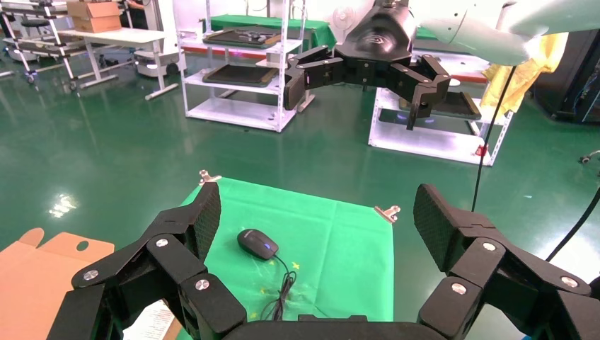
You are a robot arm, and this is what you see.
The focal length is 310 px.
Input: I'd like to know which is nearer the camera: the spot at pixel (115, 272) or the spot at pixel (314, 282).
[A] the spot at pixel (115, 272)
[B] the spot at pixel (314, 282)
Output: [A] the spot at pixel (115, 272)
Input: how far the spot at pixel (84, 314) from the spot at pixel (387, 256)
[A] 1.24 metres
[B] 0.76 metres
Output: [B] 0.76 metres
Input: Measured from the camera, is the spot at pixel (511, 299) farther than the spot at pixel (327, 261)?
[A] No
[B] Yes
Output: [A] No
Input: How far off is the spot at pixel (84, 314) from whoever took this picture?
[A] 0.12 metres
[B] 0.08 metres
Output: [B] 0.08 metres
